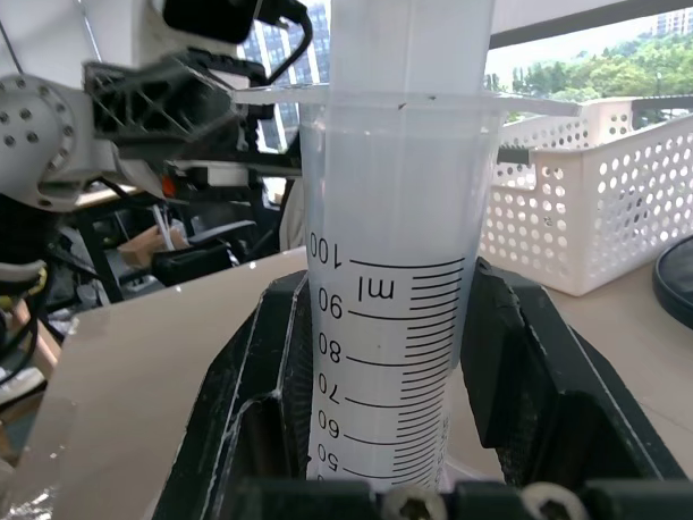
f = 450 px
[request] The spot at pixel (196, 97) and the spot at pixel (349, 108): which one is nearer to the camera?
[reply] spot at pixel (349, 108)
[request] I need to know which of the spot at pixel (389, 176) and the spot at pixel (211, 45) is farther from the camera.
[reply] spot at pixel (211, 45)
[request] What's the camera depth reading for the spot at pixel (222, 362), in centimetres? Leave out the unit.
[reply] 7
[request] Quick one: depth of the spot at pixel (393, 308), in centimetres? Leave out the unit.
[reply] 8
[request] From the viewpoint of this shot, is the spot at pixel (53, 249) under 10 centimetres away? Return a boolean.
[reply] False
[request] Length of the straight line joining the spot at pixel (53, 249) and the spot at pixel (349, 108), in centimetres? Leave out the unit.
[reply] 28
